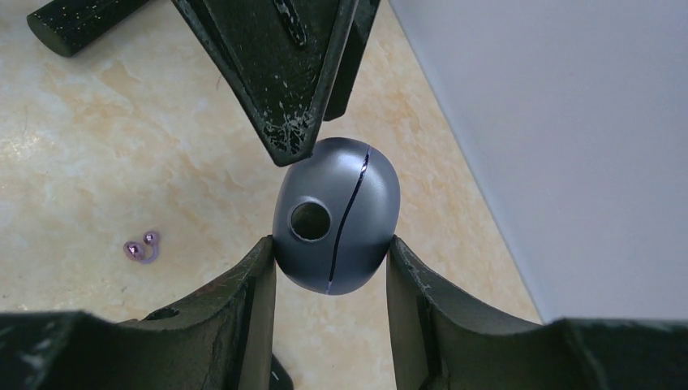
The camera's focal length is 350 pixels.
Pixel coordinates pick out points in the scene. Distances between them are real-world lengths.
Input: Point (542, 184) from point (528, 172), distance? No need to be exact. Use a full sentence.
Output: The straight-line distance between point (542, 184) and point (528, 172) is 3 cm.
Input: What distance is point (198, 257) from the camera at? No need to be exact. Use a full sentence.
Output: Point (198, 257) has a depth from the camera of 34 cm.
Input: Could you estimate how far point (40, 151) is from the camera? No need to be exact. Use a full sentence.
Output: Measured from the camera, point (40, 151) is 30 cm away.
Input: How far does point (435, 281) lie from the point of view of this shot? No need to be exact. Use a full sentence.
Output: In this image, the depth of point (435, 281) is roughly 10 cm.
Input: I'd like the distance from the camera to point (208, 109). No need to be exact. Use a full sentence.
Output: Relative to the camera, point (208, 109) sits at a depth of 39 cm.
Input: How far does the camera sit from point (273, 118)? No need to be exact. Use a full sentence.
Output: From the viewpoint of this photo, point (273, 118) is 10 cm away.
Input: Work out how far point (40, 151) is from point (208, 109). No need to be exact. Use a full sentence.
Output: The Euclidean distance from point (40, 151) to point (208, 109) measures 15 cm.
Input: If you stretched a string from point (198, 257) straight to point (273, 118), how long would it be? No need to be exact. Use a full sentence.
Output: Going straight from point (198, 257) to point (273, 118) covers 28 cm.
